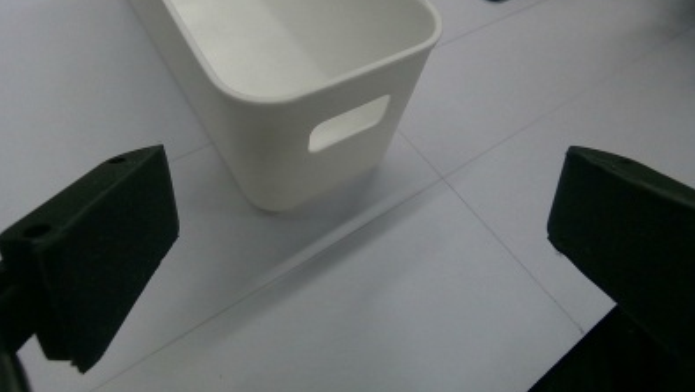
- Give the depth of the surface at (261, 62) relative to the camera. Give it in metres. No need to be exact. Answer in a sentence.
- The surface at (261, 62) lies at roughly 0.26 m from the camera.
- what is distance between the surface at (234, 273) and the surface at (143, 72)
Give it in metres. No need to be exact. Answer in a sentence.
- The straight-line distance between the surface at (234, 273) and the surface at (143, 72) is 0.16 m.
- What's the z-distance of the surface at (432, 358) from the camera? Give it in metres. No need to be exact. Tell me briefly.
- The camera depth at the surface at (432, 358) is 0.18 m.
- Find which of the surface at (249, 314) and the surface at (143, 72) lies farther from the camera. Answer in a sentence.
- Depth comparison of the surface at (249, 314) and the surface at (143, 72): the farther is the surface at (143, 72).
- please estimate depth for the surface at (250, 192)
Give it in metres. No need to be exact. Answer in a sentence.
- The camera is separated from the surface at (250, 192) by 0.19 m.
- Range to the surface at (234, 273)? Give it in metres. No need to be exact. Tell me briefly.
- The surface at (234, 273) is at a depth of 0.19 m.
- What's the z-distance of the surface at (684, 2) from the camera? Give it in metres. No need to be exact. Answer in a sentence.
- The camera sees the surface at (684, 2) at a depth of 0.36 m.
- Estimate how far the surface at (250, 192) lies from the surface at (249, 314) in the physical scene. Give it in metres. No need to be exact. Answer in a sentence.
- Taking depth into account, the surface at (249, 314) and the surface at (250, 192) are 0.06 m apart.
